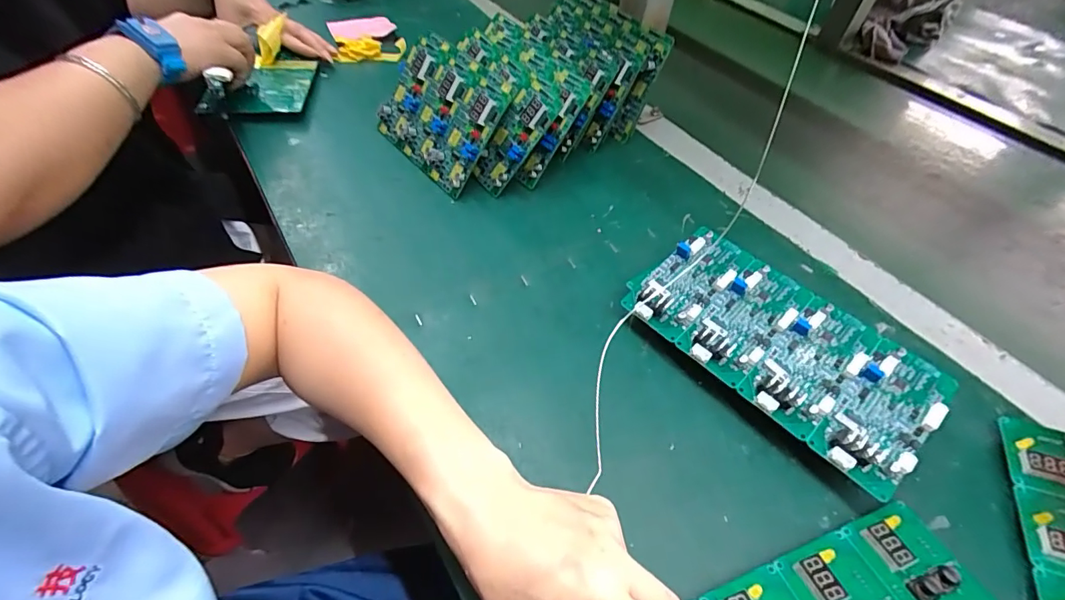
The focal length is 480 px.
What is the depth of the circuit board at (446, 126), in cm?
47.3
